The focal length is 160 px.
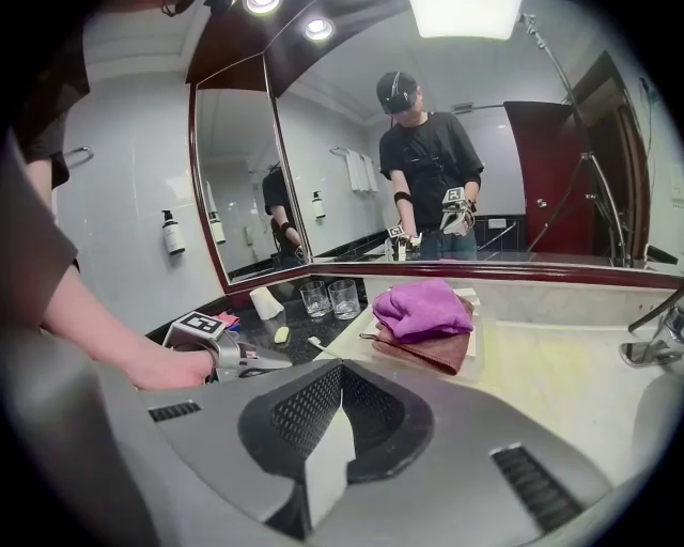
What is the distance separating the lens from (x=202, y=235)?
20.30 inches

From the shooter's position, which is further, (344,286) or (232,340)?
(344,286)

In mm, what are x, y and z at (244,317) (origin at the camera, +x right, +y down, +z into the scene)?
(-403, 169, 579)

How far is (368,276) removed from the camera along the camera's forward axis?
1.430 feet

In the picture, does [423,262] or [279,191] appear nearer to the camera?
[423,262]

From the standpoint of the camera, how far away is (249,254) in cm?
165.3

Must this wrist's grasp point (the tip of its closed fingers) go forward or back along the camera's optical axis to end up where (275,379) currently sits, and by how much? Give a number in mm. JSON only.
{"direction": "back", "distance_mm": 35}

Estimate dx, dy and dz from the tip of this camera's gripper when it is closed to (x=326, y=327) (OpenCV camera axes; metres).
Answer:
(-0.040, 0.087, 0.316)

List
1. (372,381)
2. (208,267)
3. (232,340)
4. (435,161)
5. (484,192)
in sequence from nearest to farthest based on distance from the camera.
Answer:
(372,381) < (232,340) < (208,267) < (435,161) < (484,192)

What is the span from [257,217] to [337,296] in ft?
5.742

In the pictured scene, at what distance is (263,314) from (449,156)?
112.3 cm

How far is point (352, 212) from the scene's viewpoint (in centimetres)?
130.1

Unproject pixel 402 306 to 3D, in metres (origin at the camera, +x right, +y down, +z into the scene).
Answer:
(0.099, 0.051, 0.261)

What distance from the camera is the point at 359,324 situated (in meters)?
0.404

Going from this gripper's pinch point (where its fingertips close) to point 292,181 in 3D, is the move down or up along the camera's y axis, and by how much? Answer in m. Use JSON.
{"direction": "up", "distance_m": 0.602}

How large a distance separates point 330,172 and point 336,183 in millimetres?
91

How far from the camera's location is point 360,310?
1.522ft

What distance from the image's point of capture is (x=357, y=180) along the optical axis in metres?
1.267

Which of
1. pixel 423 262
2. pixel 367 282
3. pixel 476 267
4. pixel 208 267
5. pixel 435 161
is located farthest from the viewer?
pixel 435 161

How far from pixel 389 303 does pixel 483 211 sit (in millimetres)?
2411

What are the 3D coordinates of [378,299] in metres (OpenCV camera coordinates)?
(0.074, 0.050, 0.332)

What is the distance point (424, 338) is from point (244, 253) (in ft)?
6.191

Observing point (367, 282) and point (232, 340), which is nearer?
point (232, 340)

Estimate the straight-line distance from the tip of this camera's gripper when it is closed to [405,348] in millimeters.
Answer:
160

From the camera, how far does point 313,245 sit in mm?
998

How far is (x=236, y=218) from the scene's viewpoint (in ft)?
4.946

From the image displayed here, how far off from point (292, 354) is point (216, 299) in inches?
19.07
